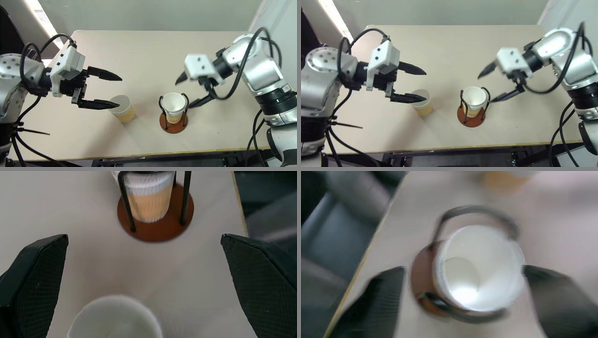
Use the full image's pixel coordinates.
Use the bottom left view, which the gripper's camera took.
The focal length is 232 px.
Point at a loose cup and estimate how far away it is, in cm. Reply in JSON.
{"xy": [113, 332], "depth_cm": 25.1}
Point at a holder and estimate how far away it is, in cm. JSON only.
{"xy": [155, 224], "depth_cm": 30.0}
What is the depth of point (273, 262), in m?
0.070
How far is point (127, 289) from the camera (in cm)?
27.4
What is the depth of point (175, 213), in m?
0.303
